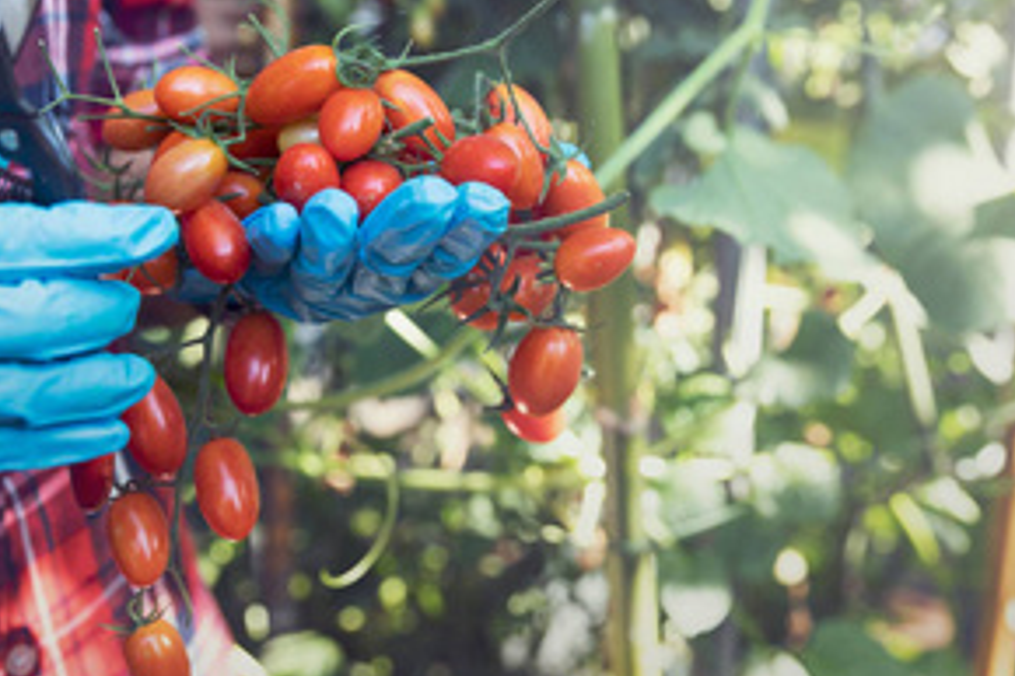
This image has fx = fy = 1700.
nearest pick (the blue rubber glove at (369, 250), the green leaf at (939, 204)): blue rubber glove
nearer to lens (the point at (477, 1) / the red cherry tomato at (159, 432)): red cherry tomato at (159, 432)
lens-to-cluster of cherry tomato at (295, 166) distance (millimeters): 504
